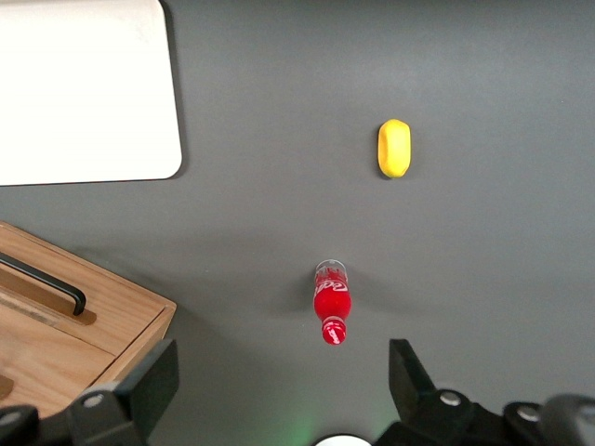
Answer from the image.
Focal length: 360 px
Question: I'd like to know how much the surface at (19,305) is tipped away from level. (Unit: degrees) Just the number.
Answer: 84

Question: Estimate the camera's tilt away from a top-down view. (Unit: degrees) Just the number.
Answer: 14

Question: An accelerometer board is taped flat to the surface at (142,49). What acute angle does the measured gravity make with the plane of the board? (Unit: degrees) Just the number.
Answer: 90

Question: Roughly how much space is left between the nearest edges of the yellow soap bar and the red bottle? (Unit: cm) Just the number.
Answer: 15

